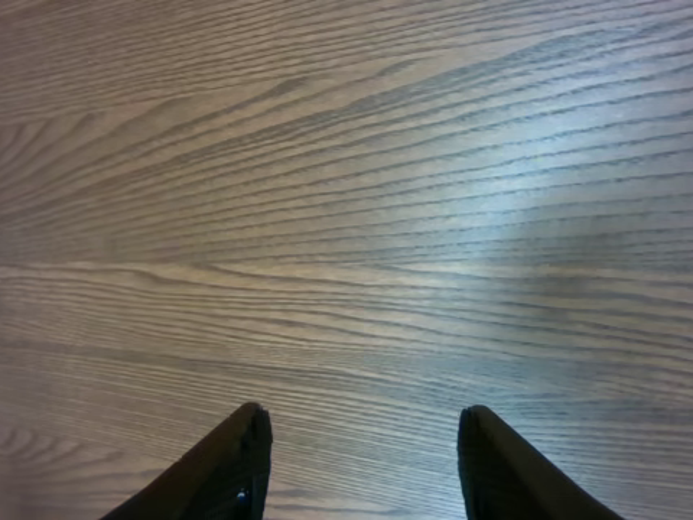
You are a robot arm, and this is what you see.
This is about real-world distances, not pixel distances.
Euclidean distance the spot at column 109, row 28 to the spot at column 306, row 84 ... 7 in
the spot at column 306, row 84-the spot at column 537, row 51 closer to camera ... the spot at column 537, row 51
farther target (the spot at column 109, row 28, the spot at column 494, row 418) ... the spot at column 109, row 28
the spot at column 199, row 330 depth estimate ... 14 in
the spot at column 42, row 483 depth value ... 18 in
